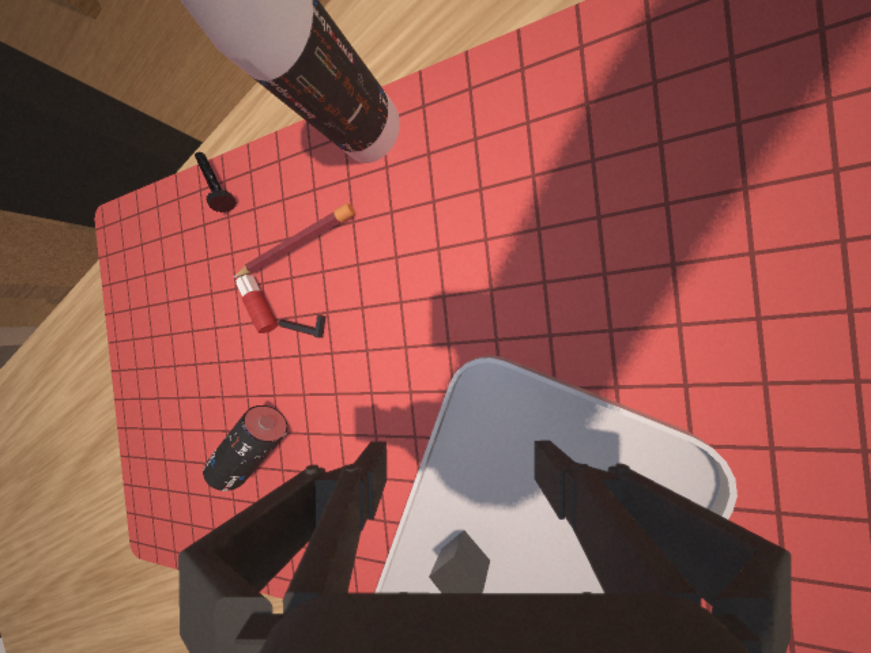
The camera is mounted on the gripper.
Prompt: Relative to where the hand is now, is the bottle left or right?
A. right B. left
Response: B

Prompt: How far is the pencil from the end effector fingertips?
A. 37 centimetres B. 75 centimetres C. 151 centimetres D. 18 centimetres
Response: D

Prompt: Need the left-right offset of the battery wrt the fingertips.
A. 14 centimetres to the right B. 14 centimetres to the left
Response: B

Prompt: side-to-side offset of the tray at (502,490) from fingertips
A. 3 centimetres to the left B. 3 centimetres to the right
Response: B

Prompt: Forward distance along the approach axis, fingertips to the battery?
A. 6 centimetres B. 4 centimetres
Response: A

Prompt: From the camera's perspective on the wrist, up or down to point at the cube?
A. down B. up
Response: A

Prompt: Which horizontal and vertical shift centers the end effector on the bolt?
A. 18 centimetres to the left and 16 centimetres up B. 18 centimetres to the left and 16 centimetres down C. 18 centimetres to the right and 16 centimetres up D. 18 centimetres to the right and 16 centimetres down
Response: A

